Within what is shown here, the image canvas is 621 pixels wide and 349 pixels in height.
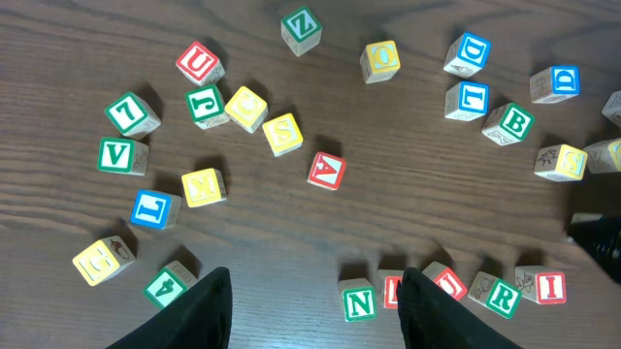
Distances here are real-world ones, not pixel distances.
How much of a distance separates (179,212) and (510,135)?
33.9cm

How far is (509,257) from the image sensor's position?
1.097ft

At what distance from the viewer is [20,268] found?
296 mm

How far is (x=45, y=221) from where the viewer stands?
30.1 centimetres

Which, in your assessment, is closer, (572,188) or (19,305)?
(19,305)

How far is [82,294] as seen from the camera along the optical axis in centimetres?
29.9

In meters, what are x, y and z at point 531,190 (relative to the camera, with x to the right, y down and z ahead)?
(0.239, 0.017, 0.342)

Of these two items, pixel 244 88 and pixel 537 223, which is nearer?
pixel 244 88

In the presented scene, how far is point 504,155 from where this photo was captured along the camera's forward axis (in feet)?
1.12

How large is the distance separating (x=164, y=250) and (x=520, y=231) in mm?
371

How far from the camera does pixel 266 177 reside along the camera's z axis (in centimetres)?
32.0

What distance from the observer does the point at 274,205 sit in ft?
1.05

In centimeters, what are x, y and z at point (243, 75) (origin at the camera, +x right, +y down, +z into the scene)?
(-7.2, -10.3, 32.6)

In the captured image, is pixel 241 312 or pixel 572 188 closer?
pixel 241 312

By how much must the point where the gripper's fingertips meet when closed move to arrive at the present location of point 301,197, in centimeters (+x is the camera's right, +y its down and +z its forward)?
(-1.1, -1.1, 22.6)

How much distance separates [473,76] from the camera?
346mm

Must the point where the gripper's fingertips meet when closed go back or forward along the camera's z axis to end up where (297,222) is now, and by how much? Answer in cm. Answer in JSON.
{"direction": "forward", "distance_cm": 22.4}

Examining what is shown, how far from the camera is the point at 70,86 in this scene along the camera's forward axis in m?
0.31

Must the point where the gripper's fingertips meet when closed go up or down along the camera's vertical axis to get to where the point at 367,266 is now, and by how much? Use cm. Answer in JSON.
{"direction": "down", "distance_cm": 6.0}

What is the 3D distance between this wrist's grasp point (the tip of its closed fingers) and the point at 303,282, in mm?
233

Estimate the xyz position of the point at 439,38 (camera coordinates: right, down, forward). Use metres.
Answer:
(0.140, -0.151, 0.346)

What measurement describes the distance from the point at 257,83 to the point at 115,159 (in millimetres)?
151

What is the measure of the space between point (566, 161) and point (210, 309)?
1.218 ft

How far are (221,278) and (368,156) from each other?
10.33 inches

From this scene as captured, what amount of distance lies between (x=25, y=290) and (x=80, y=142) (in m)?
0.15
